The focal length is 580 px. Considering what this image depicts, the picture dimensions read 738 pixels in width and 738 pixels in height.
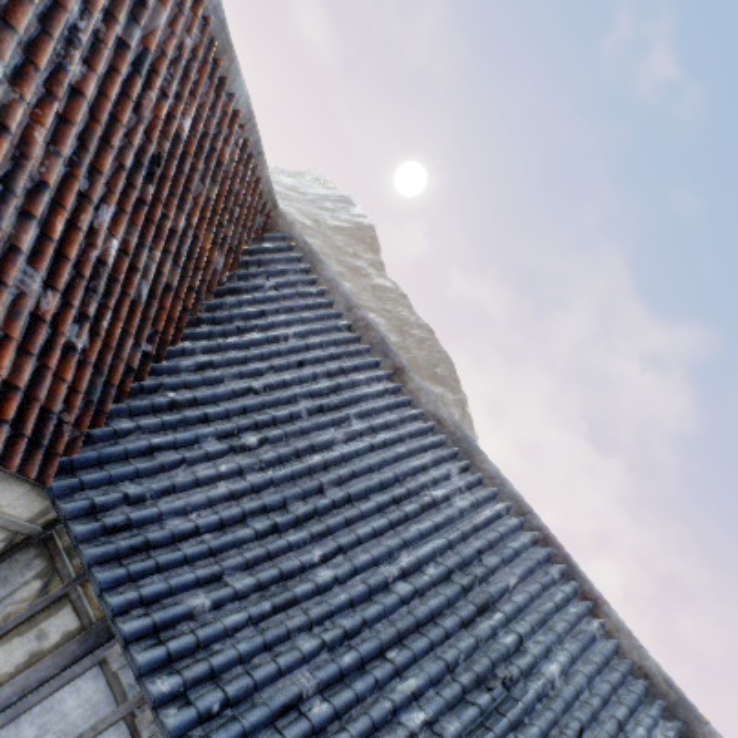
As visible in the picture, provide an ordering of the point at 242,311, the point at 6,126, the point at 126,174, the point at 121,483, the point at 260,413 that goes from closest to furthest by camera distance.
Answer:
the point at 6,126 < the point at 121,483 < the point at 126,174 < the point at 260,413 < the point at 242,311

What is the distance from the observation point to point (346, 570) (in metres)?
4.28

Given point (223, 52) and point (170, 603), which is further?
point (223, 52)

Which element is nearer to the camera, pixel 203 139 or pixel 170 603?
pixel 170 603

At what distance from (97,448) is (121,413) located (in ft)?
1.26

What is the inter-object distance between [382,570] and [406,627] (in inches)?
18.6

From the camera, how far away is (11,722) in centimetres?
371

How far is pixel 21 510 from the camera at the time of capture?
152 inches

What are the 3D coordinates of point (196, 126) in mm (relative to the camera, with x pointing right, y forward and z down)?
(-1532, 5240, -2075)

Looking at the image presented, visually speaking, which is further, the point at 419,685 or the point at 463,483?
the point at 463,483

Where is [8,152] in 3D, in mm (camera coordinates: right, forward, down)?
(-1918, 3061, -1133)

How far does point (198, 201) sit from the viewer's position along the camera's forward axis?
5377mm

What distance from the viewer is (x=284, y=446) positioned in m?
4.94

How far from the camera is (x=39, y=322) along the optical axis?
334cm

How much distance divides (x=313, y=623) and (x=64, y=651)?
1.88 metres

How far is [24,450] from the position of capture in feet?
10.9

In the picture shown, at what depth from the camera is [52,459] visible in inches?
139

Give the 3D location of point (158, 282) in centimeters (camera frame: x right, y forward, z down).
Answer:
(-176, 478, -70)

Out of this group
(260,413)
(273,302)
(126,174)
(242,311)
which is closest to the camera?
(126,174)

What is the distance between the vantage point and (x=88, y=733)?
3637 millimetres

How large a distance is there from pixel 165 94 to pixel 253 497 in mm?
3167

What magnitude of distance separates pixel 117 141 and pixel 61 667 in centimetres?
373

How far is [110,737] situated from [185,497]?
175cm
